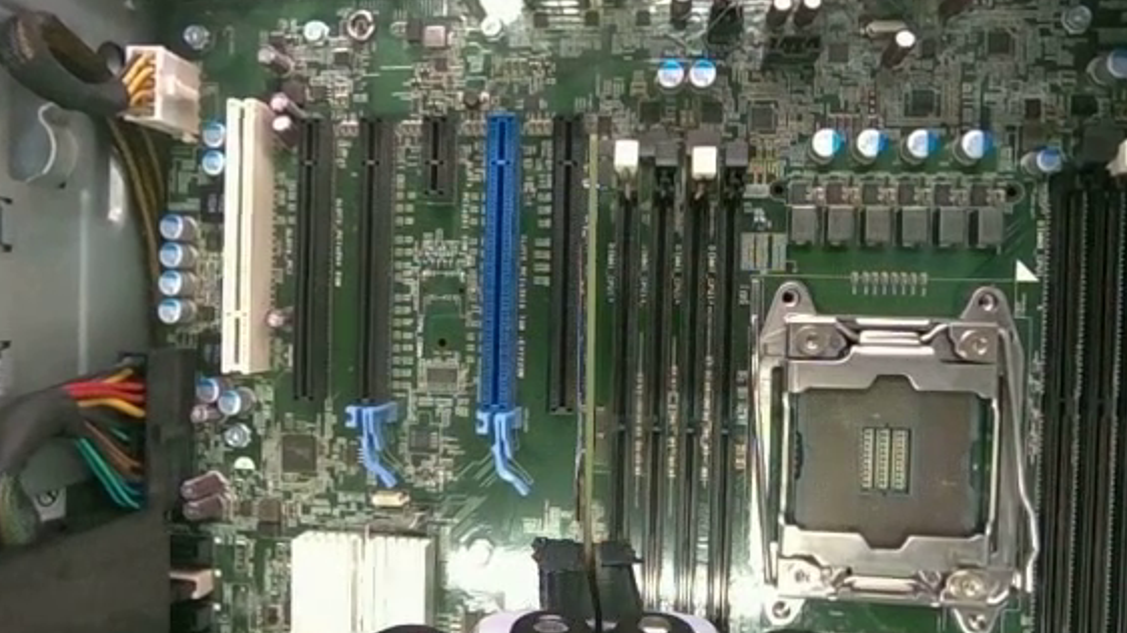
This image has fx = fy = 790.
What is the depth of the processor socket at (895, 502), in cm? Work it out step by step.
Real span ≈ 8.3 cm
Edge pixels: (895, 319), (895, 601)
Span in the image = 601 − 319 = 282 px
Depth = focal length × real span ÷ span in the image = 790 × 8.3 ÷ 282 = 23.3 cm
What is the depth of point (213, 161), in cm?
25.3
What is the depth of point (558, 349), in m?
0.241
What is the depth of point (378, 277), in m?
0.251
